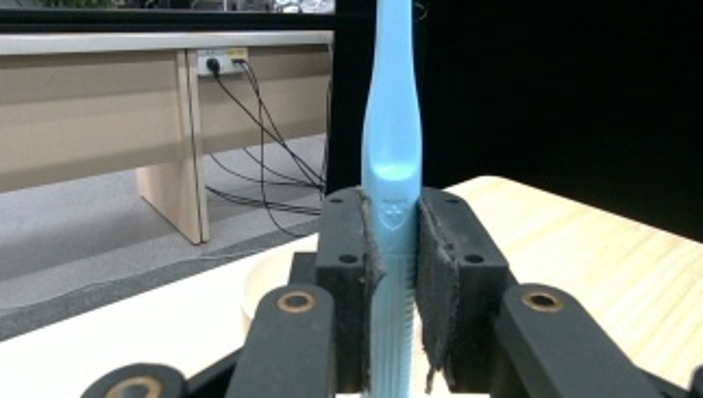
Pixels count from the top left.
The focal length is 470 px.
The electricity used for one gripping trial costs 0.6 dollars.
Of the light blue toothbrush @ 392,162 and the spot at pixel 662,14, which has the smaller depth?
The light blue toothbrush @ 392,162.

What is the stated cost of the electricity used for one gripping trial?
0.6 dollars

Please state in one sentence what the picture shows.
The picture shows a black two-jawed gripper holding a light blue object resembling a toothbrush upright above a light wooden surface.

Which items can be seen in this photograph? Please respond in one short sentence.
A light blue handled object, a black gripper, a light wooden table, a desk, a power strip and several cables are visible.

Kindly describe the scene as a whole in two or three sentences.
In the foreground, a black gripper with two jaws grasps a slender light blue object with a ribbed lower section. Beneath it is a pale wooden tabletop, with a large black area behind it on the right. On the left, a desk with a power outlet strip and dark hanging cables stands on a grey floor.

